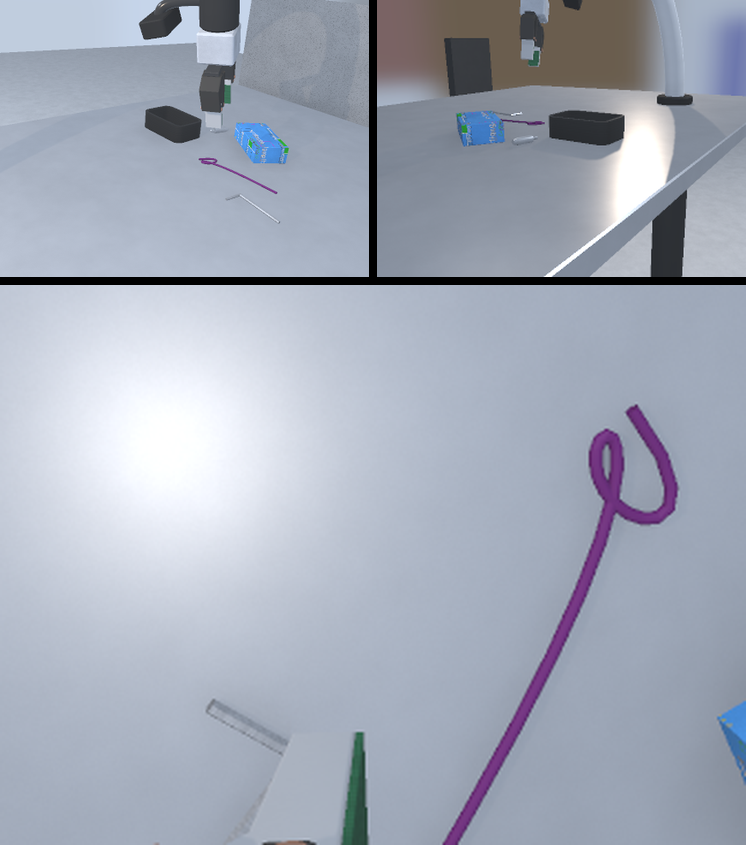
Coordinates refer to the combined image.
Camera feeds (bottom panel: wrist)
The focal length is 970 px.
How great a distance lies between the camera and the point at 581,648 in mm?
278

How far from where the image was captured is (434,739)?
0.912 feet

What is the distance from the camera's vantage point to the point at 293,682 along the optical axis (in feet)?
0.865

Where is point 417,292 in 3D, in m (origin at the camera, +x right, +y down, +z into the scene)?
(0.011, -0.067, 0.236)

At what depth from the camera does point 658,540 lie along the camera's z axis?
0.891 feet

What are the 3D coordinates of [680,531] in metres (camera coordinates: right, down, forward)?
(0.088, -0.009, 0.272)

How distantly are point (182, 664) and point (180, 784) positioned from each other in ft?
0.114

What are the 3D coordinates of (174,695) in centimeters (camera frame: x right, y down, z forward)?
(-5.2, 3.4, 25.8)

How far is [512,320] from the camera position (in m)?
0.243

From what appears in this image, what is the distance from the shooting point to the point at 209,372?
0.233m

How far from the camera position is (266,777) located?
27.1 cm

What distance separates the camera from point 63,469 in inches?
9.20

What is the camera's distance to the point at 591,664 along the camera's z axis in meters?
0.280
